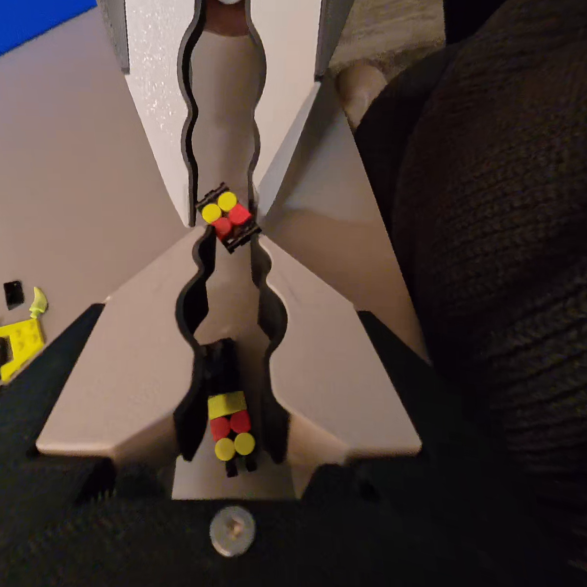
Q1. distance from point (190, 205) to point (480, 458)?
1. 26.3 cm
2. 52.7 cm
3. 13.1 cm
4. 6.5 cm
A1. 3. 13.1 cm

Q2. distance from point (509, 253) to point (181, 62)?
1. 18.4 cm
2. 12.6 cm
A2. 2. 12.6 cm

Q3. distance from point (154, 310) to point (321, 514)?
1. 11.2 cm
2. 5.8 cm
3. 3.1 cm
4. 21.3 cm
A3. 2. 5.8 cm

